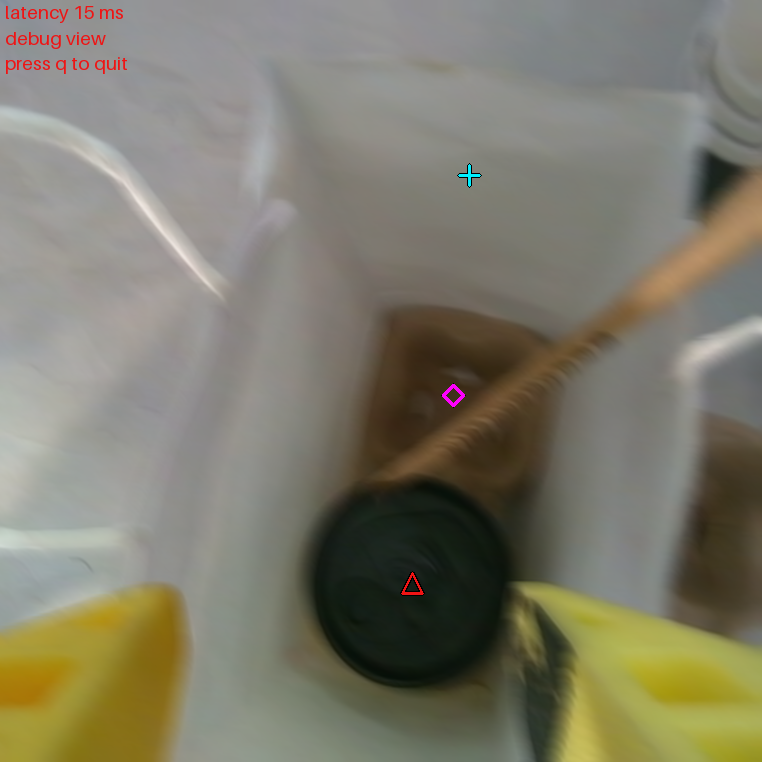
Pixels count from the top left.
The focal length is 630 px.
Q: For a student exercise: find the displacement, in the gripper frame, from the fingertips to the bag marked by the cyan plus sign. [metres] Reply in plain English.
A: To get to the bag marked by the cyan plus sign: 0.042 m to the right, 0.043 m up and 0.147 m forward.
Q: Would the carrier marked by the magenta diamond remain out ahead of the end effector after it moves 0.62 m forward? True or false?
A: false
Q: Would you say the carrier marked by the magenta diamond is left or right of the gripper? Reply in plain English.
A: Right, I think.
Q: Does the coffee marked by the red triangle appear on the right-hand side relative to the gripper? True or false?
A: true
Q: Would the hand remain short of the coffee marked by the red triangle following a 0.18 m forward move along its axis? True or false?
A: false
